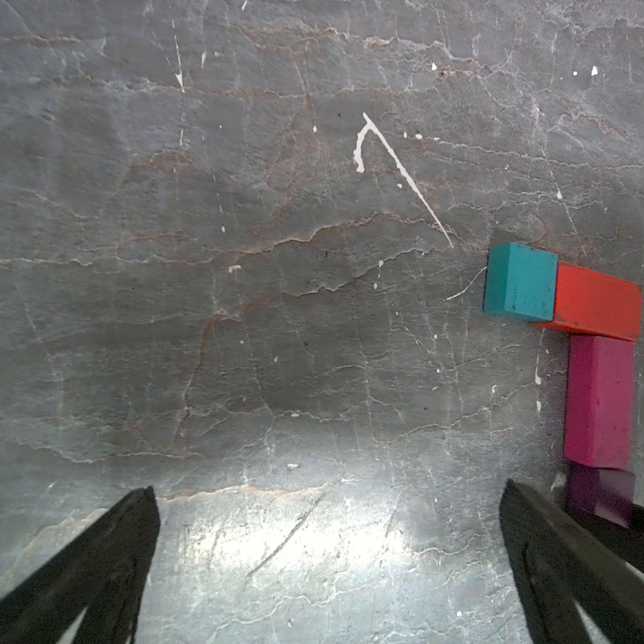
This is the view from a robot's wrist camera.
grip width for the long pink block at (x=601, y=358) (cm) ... 3.2
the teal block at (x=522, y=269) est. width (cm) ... 3.2
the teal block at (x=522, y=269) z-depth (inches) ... 6.5
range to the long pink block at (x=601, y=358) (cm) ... 18.1
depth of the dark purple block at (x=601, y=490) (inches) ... 7.0
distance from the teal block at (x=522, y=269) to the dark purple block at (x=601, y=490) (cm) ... 11.1
